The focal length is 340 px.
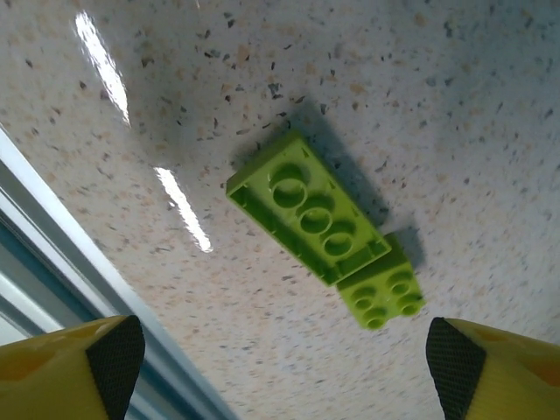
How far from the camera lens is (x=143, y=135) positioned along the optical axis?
0.373ft

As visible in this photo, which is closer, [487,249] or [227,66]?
[227,66]

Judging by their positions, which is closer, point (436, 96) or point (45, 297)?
point (436, 96)

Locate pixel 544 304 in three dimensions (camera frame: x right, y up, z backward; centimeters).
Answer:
(15.2, -5.5, -19.4)

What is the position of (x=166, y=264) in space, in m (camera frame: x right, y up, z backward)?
(-0.049, -0.024, -0.147)

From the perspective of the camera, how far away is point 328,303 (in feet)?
0.568

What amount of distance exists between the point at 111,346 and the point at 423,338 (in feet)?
0.592

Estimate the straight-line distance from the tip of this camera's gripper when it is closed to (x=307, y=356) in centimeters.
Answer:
12.0

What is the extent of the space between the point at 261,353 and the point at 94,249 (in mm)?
105

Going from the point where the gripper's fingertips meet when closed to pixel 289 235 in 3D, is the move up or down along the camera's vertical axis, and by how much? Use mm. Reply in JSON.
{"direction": "up", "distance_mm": 24}

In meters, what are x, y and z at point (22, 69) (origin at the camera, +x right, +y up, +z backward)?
(-0.075, 0.041, -0.099)

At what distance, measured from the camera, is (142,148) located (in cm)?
11.6

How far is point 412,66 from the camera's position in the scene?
0.109 metres

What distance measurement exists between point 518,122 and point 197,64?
116mm

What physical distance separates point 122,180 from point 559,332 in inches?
10.42

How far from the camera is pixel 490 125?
0.124 m

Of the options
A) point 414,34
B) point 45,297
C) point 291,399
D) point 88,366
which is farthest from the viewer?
point 291,399

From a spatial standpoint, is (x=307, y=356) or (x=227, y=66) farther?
(x=307, y=356)

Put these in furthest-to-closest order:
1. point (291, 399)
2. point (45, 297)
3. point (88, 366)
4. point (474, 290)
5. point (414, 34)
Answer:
point (291, 399) → point (474, 290) → point (45, 297) → point (414, 34) → point (88, 366)

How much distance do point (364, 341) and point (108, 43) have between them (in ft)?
0.615

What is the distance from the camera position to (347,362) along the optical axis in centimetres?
20.8

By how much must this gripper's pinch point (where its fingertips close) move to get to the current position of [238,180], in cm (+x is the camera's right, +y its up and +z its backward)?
(-1.5, 4.4, -2.2)

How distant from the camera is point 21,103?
0.104 metres

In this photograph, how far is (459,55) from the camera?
0.109m

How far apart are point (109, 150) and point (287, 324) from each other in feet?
0.395

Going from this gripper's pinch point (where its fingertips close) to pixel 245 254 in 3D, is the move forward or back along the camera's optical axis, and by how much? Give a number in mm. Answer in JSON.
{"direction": "forward", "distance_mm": 55}

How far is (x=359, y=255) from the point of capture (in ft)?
0.461
